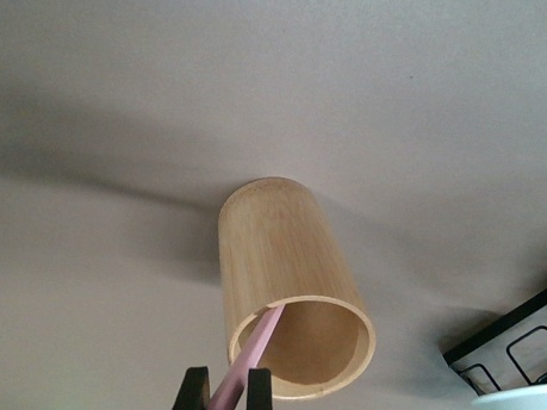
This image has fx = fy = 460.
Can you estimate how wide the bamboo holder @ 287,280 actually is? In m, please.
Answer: 0.074 meters wide.
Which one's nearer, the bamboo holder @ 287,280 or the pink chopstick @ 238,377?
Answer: The pink chopstick.
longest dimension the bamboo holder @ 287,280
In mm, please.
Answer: It comes to about 145 millimeters.
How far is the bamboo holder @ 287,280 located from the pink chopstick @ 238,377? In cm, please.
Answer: My estimate is 7.9 centimeters.
